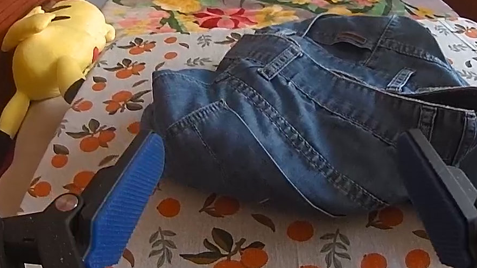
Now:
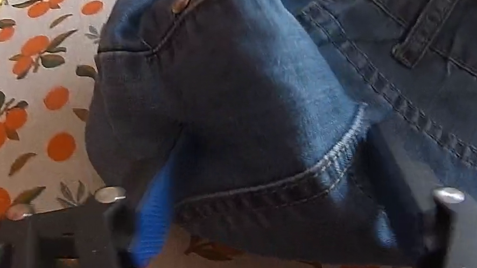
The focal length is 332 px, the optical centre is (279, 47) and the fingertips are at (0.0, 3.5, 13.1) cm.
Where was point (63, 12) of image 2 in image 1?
[142, 78]
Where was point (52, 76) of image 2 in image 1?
[134, 115]
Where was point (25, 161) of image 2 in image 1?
[111, 159]
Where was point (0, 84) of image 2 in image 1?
[96, 116]
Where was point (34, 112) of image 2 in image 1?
[120, 133]
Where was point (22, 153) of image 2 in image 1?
[109, 154]
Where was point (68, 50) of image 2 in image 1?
[145, 102]
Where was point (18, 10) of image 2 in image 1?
[108, 72]
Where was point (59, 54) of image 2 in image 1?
[139, 103]
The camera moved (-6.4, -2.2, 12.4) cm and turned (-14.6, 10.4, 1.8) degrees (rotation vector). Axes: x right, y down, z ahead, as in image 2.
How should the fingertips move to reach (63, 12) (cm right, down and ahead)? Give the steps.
Same point in image 1: (142, 78)
Lens distortion: too large to triangulate
Depth by eye ≈ 22.7 cm
Right of the camera ≈ -17.4 cm
Down from the camera ≈ -2.8 cm
From the fingertips = (right, down, depth) − fingertips = (-17.4, -2.8, 22.7) − (0.0, 3.5, 13.1) = (-17.4, -6.3, 9.6) cm
Is that point where the fingertips would close? no
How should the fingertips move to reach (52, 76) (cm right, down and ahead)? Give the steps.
Same point in image 1: (134, 115)
Lens distortion: too large to triangulate
Depth by eye ≈ 18.2 cm
Right of the camera ≈ -15.0 cm
Down from the camera ≈ 1.9 cm
From the fingertips = (right, down, depth) − fingertips = (-15.0, 1.9, 18.2) − (0.0, 3.5, 13.1) = (-15.0, -1.6, 5.1) cm
Is that point where the fingertips would close? no
